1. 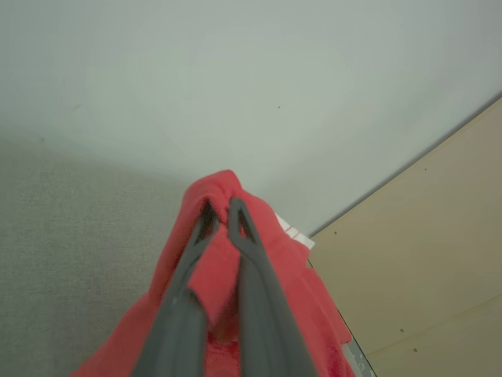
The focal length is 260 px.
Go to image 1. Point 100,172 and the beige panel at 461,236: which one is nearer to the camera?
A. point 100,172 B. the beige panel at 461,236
A.

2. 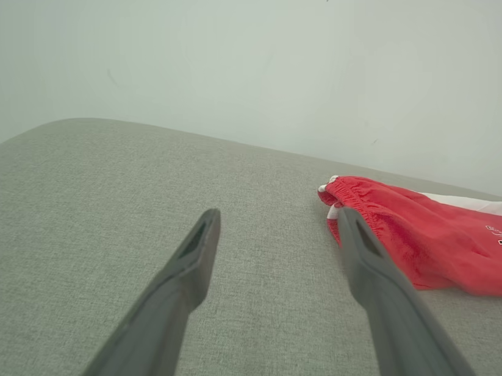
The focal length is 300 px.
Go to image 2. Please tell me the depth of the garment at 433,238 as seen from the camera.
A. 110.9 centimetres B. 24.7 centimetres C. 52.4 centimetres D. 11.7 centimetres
B.

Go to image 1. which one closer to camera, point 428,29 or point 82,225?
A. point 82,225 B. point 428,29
A.

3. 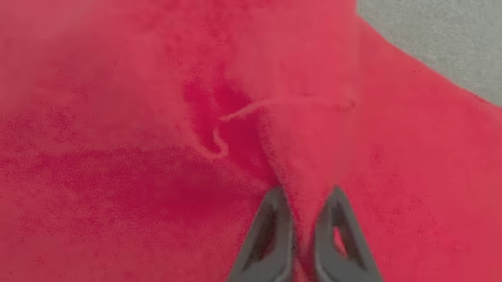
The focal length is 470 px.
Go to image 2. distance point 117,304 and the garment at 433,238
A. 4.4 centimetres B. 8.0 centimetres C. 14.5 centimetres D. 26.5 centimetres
D.

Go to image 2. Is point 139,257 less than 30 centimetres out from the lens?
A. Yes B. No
A.

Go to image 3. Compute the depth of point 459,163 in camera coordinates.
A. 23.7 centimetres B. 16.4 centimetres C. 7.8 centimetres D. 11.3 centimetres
A.

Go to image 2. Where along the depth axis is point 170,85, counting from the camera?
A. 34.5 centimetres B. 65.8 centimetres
B.

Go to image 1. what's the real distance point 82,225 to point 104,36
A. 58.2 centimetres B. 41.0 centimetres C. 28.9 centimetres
C.

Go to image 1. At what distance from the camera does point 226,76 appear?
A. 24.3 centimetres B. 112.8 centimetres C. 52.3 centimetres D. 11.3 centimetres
C.

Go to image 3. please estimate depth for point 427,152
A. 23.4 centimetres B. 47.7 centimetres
A.

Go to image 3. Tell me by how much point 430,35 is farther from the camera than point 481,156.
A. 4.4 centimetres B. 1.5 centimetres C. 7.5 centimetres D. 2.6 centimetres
C.

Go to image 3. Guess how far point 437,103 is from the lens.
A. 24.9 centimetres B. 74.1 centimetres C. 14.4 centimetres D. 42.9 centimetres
A.

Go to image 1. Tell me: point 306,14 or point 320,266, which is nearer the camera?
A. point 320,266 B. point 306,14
B.

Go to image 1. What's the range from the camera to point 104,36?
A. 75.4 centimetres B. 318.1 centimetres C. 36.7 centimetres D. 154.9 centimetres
C.

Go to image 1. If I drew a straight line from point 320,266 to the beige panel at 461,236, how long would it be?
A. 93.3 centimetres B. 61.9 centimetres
B.

